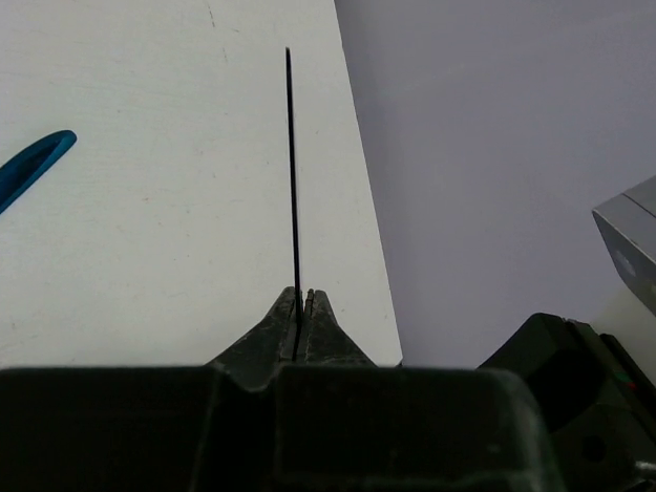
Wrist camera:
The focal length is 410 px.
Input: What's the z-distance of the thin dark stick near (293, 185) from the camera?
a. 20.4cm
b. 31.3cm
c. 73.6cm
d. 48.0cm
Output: d
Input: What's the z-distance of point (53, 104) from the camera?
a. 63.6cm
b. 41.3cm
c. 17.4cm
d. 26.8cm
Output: d
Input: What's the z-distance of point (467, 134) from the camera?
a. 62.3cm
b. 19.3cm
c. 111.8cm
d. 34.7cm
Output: a
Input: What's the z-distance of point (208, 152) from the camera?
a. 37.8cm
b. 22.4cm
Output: a
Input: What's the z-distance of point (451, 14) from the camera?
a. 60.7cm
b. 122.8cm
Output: a
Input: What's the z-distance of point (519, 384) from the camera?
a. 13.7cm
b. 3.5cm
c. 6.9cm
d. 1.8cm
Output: b
